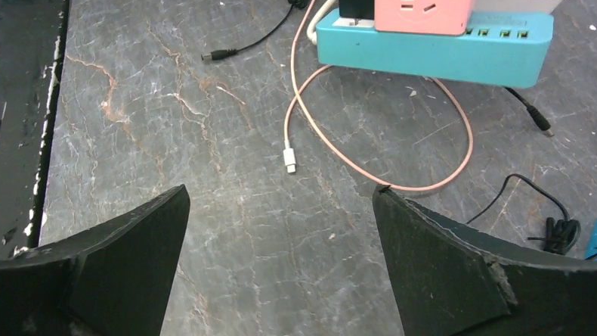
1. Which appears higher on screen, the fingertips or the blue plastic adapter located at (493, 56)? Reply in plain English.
The blue plastic adapter located at (493, 56) is higher in the image.
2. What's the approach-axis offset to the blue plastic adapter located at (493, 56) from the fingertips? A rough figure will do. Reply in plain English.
Looking down the gripper's axis, the fingertips are behind the blue plastic adapter located at (493, 56) by 10 cm.
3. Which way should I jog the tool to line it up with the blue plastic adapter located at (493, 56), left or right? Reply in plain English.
To grasp the blue plastic adapter located at (493, 56), the jaws have to slide right.
